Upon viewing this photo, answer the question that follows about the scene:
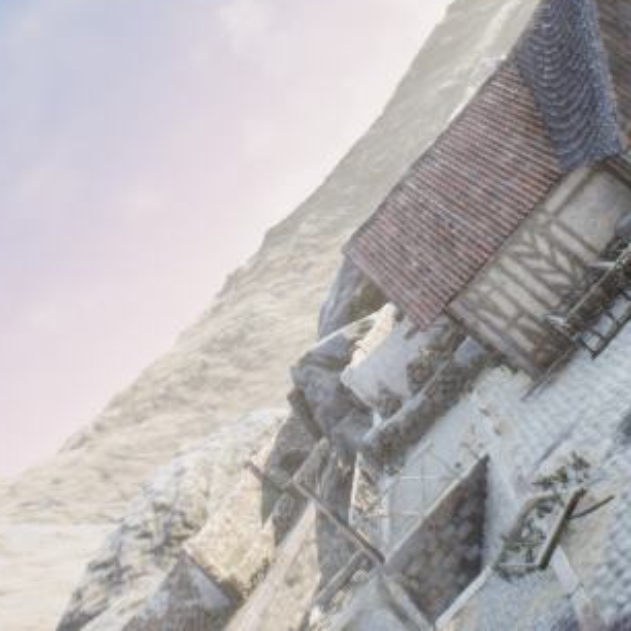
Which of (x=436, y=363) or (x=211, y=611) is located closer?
(x=436, y=363)

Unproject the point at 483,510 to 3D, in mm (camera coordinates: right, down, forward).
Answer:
(4040, 4552, 17653)

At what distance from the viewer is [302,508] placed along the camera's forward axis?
110ft

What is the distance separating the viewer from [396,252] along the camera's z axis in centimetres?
1920

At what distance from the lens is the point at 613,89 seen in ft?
41.6

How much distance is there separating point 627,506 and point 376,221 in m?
11.4

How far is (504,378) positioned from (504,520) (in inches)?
248

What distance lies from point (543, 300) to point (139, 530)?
3063cm

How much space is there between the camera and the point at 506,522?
14.7m

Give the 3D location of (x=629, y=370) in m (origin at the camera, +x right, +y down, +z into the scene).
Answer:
(6.07, 0.90, 13.72)

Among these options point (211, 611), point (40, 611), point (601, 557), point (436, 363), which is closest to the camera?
point (601, 557)

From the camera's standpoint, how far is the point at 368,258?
19738 mm

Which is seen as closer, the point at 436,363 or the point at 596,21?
the point at 596,21

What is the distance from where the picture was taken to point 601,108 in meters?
12.9

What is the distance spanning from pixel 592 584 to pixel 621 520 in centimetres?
105

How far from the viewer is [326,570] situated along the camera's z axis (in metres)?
29.7

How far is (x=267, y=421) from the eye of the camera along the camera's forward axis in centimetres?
4473

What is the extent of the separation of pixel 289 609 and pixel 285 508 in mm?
6482

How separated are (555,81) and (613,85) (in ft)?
10.0

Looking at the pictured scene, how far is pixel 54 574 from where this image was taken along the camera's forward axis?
7694cm

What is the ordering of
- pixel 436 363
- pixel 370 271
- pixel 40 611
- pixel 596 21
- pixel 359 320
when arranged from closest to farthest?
1. pixel 596 21
2. pixel 370 271
3. pixel 436 363
4. pixel 359 320
5. pixel 40 611

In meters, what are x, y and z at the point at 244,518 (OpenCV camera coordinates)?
(-3.50, 9.16, 33.05)
